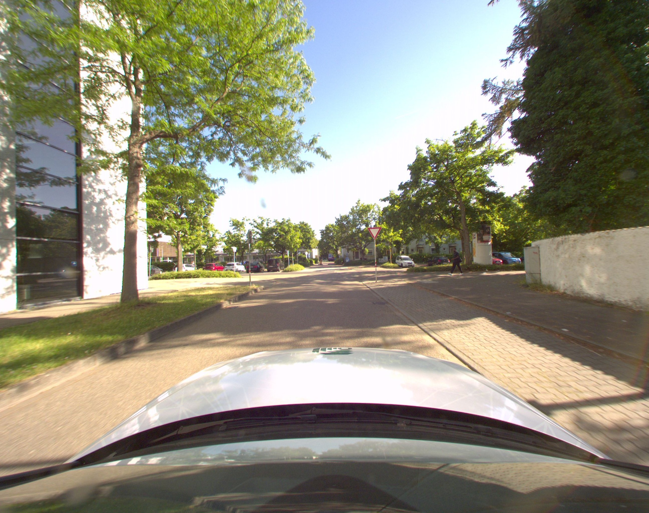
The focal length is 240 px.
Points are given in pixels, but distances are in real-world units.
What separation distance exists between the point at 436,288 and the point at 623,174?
6430 mm

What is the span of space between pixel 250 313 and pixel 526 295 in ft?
26.8

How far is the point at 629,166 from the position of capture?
7937mm

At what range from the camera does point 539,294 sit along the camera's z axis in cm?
714

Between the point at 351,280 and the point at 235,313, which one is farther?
the point at 351,280

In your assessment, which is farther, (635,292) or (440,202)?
(440,202)

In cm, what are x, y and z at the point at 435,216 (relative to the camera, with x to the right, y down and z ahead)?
(801, -289, 1834)

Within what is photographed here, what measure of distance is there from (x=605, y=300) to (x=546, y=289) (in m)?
1.95

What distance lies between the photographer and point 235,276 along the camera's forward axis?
22.0 meters

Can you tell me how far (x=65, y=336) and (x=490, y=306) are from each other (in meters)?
9.48

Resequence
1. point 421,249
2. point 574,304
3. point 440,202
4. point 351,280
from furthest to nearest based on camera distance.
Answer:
point 421,249, point 440,202, point 351,280, point 574,304

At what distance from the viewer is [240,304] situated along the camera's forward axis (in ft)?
28.8

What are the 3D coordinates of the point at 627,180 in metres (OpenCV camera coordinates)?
(8.97, -2.22, 7.30)

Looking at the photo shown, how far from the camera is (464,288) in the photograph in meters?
9.22

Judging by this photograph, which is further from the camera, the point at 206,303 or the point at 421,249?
the point at 421,249

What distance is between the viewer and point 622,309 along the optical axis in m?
5.17

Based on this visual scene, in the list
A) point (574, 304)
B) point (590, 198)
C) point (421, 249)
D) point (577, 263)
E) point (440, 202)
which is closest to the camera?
point (574, 304)

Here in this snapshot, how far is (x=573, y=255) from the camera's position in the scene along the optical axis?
6.75 m

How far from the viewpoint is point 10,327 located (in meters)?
6.00

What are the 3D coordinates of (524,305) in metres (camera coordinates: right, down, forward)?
(4.88, 1.24, 6.07)

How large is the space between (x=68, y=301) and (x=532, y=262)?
58.5 feet

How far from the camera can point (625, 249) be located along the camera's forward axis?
17.5ft

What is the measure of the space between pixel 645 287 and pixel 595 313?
3.63ft
